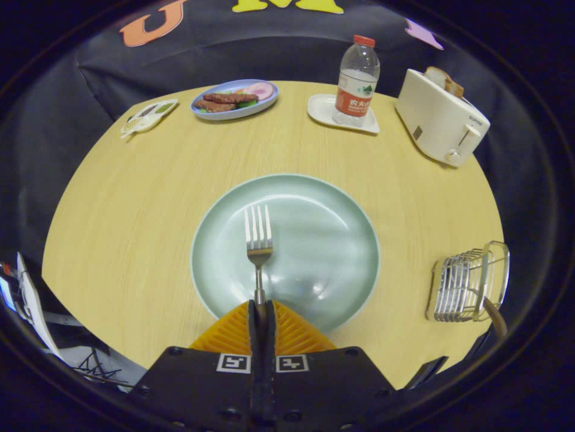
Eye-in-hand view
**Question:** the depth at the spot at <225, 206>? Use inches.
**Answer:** 8.7

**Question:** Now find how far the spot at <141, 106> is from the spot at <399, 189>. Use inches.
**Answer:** 33.1

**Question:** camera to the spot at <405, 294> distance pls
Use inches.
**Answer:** 7.6

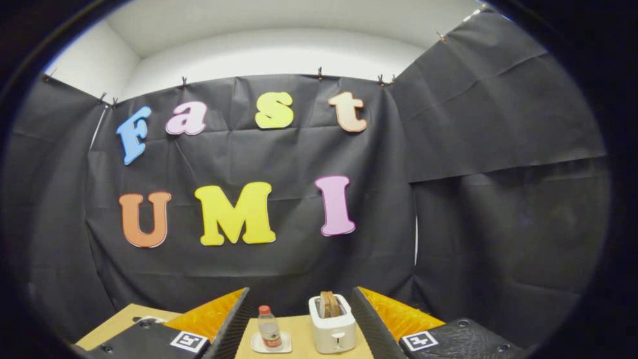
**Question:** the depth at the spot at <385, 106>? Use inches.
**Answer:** 40.0

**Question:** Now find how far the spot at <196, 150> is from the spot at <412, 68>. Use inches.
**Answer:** 46.7

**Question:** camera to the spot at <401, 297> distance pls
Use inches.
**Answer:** 31.3

